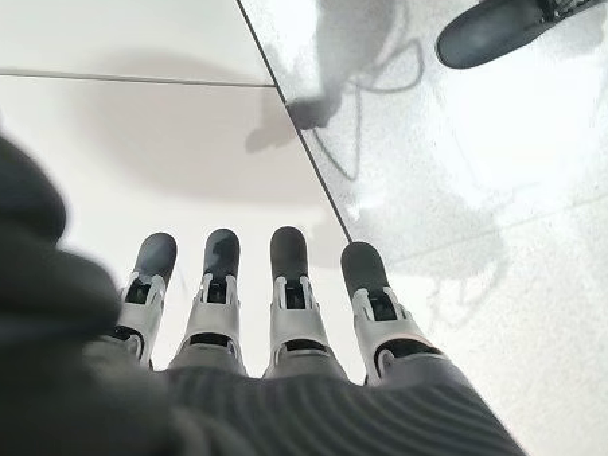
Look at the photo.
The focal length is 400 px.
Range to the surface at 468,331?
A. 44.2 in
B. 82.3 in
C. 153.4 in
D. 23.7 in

D

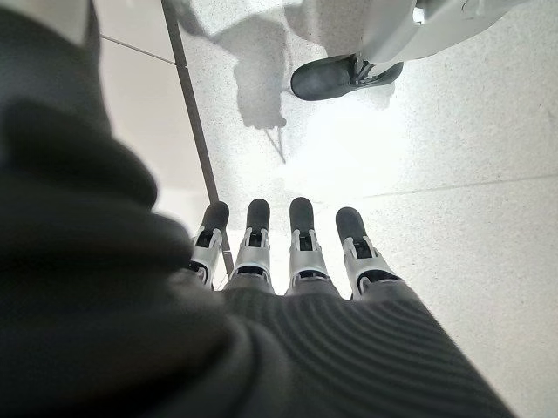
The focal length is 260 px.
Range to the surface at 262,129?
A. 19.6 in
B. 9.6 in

A

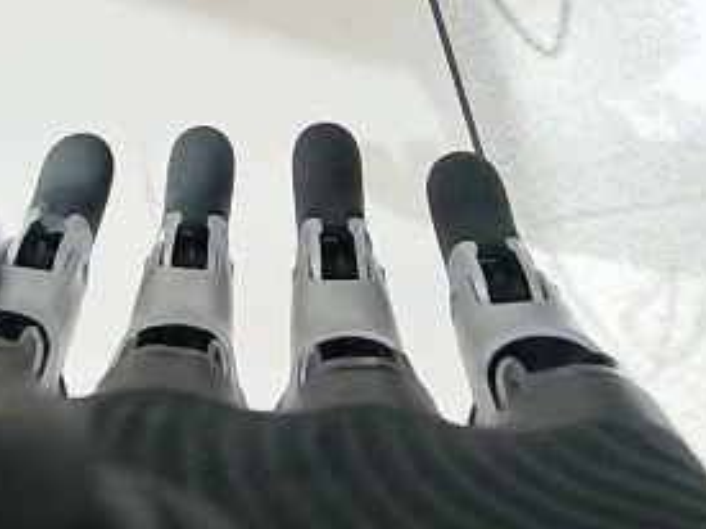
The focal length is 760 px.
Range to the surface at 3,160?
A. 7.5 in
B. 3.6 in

A

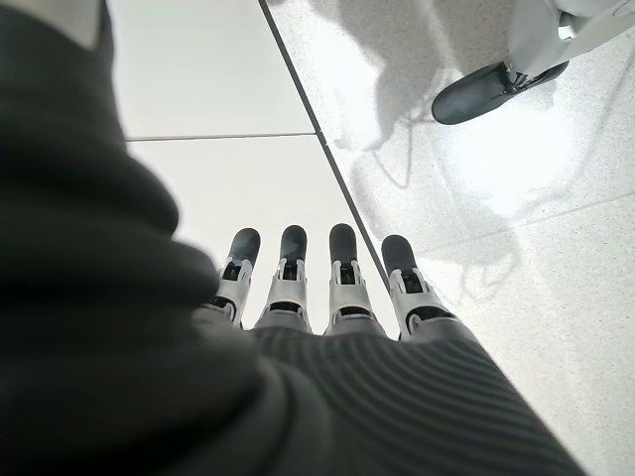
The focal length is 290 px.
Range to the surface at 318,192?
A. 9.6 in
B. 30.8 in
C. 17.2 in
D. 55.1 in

C

